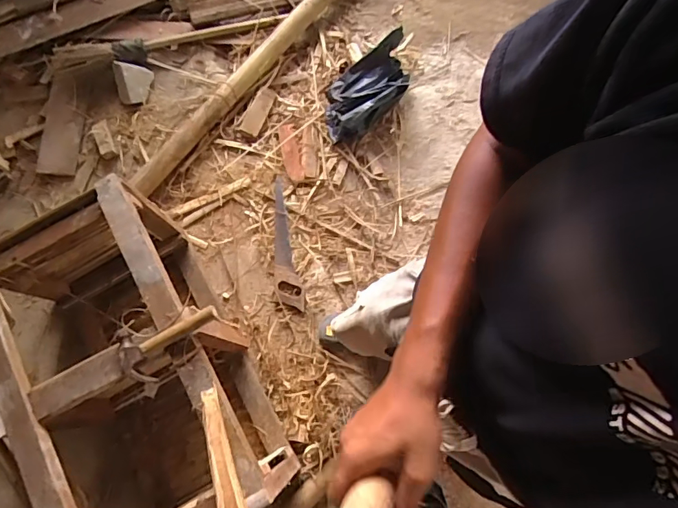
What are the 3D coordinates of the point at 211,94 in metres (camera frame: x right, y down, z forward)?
(-0.422, -0.530, 1.568)

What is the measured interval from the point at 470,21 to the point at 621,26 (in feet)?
5.610

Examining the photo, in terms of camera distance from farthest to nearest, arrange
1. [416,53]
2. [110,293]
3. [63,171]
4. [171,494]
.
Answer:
[416,53], [63,171], [110,293], [171,494]

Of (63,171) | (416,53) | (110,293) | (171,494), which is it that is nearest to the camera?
(171,494)

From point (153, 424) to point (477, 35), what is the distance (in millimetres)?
1674

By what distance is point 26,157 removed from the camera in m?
1.559

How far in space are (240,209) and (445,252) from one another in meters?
1.159

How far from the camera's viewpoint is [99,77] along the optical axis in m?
1.553

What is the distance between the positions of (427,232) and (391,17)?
811mm

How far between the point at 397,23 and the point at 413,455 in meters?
1.683

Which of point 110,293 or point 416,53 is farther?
point 416,53

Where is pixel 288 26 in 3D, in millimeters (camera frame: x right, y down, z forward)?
(-177, -790, 1656)

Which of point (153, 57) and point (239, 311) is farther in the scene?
point (153, 57)

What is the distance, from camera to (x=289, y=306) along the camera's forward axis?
55.77 inches

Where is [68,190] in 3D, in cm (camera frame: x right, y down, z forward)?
(-89.2, -21.0, 153.1)

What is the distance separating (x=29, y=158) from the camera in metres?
1.564

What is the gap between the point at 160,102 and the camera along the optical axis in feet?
5.169

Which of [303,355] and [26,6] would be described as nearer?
[303,355]

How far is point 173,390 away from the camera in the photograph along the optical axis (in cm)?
134.2

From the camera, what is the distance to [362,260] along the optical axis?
4.915 feet

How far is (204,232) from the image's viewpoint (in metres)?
1.486

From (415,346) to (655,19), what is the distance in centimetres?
28.5

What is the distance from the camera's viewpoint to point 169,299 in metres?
0.965
